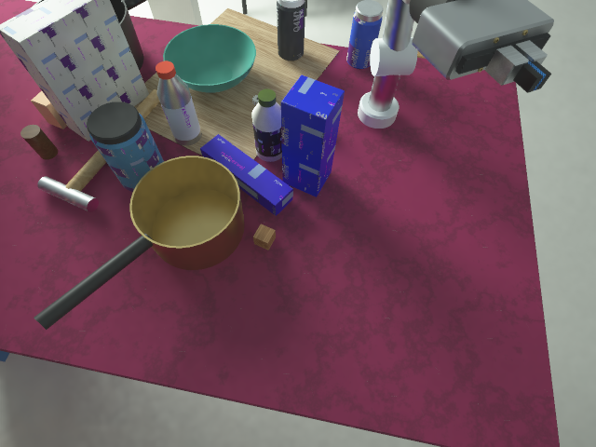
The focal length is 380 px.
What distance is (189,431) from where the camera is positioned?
4.236 feet

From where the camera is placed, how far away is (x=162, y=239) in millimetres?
656

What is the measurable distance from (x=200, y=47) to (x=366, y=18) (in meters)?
0.38

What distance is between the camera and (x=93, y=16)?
631 mm

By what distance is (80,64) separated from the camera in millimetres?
657

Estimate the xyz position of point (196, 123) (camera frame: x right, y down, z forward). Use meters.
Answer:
(-0.197, -0.195, 0.733)

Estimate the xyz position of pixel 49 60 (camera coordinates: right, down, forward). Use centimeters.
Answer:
(-40.3, -26.5, 61.1)

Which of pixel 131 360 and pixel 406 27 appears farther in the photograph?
pixel 406 27

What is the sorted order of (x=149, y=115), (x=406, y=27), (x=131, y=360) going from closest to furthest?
1. (x=131, y=360)
2. (x=406, y=27)
3. (x=149, y=115)

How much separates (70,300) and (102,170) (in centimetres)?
32.3

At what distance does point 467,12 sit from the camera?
0.34 meters

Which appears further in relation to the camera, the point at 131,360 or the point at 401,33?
the point at 401,33

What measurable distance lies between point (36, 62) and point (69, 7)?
0.10 meters

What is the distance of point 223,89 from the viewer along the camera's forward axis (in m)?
0.79

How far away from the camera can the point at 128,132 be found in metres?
0.58

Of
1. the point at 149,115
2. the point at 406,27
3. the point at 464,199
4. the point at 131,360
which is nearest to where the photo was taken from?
the point at 131,360

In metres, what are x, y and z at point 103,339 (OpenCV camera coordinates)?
(-0.298, 0.178, 0.578)

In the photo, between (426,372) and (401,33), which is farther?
(401,33)

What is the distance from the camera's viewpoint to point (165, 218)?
0.68 metres

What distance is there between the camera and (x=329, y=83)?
85.6 cm

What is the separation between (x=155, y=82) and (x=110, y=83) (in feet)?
0.43

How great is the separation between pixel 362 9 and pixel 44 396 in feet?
5.17

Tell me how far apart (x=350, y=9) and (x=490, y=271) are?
2.33 metres
